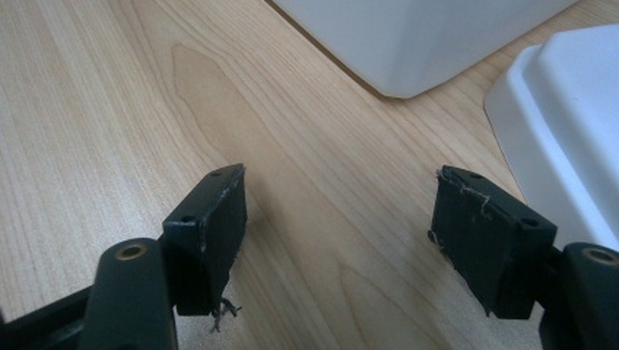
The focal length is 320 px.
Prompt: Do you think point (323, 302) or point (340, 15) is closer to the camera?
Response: point (323, 302)

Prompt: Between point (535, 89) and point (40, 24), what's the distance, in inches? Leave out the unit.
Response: 8.9

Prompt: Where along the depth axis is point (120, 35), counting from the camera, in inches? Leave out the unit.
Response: 6.1

